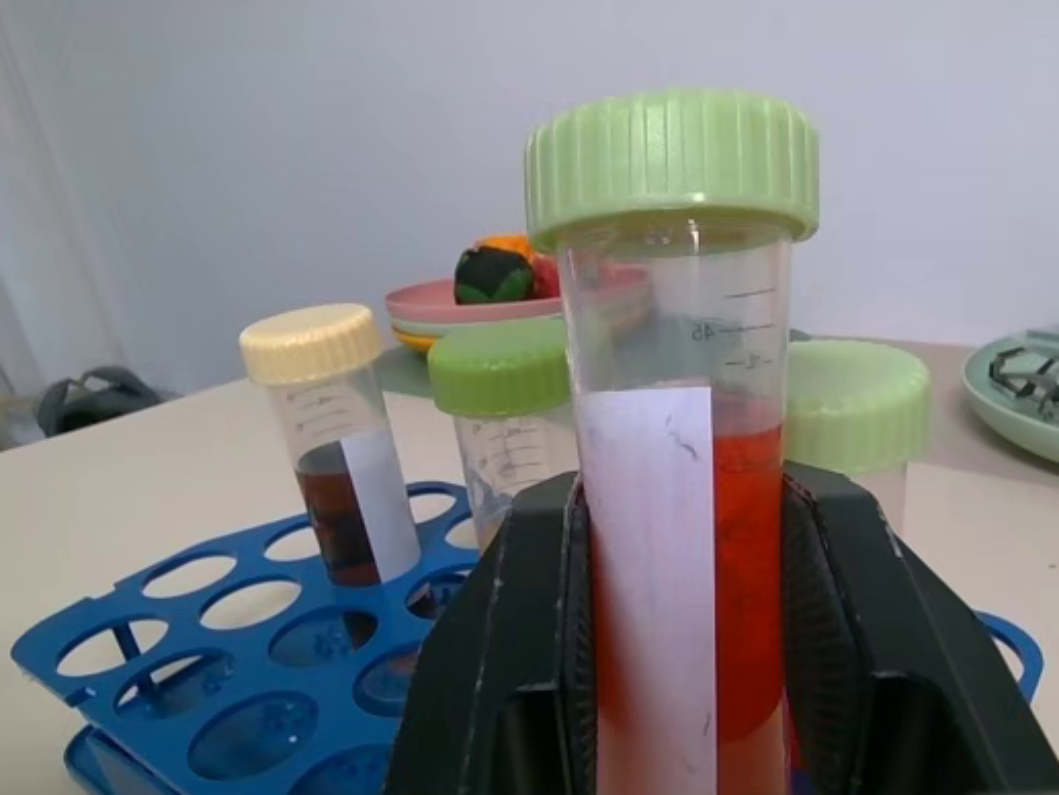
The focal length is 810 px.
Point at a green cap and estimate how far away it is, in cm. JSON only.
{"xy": [676, 150], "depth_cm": 7.4}
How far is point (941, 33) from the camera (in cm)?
46.3
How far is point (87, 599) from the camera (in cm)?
23.7
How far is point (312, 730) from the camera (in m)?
0.18
